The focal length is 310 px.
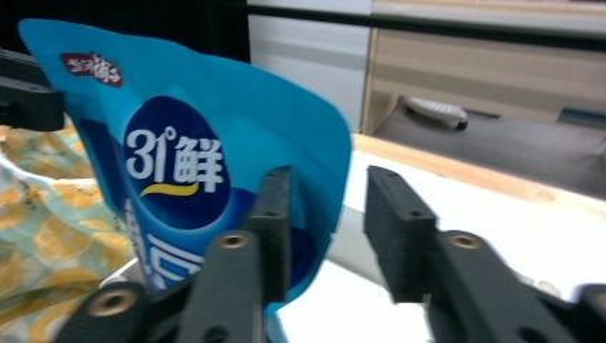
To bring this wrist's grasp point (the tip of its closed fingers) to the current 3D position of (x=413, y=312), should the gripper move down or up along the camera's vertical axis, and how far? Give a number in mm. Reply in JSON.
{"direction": "down", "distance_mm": 128}

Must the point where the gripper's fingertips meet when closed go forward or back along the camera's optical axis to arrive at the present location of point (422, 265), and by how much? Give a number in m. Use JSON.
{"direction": "back", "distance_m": 0.036}

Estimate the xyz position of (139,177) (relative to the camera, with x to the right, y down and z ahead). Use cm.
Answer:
(-8.4, 0.3, 16.0)

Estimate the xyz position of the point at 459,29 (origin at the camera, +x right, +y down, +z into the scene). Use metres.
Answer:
(0.490, -0.443, 0.960)

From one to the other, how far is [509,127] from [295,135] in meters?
2.197

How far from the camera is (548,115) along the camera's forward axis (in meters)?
1.227

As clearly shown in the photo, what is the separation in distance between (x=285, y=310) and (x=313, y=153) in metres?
0.236

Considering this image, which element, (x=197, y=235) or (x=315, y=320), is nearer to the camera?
(x=197, y=235)

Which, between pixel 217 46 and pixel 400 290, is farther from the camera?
pixel 217 46

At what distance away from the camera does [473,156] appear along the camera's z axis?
1.624 meters

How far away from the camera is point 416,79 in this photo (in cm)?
143.8

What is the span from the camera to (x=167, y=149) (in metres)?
0.152

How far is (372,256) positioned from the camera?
31.3 centimetres

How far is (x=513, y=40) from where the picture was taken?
0.901m

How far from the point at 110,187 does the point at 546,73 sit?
1479 mm

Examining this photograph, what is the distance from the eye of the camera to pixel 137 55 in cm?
14.2

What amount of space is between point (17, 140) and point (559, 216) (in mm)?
696

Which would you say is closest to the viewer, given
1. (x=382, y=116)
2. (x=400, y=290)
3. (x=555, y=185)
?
(x=400, y=290)

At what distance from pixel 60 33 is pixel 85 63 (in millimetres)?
16

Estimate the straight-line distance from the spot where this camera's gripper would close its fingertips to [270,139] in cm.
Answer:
2.8

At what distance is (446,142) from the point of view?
1.742m

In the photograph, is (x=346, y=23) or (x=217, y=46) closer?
(x=346, y=23)

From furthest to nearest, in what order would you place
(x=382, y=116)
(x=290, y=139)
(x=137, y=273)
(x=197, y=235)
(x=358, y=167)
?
(x=382, y=116) > (x=358, y=167) > (x=137, y=273) > (x=197, y=235) > (x=290, y=139)

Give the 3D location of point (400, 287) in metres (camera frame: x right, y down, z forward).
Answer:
(0.025, 0.030, 0.079)

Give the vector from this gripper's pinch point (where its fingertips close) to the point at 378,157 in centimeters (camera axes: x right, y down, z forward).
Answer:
(11.9, -2.9, 41.1)

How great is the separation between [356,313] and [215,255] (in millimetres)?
267

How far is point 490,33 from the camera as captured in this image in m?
0.921
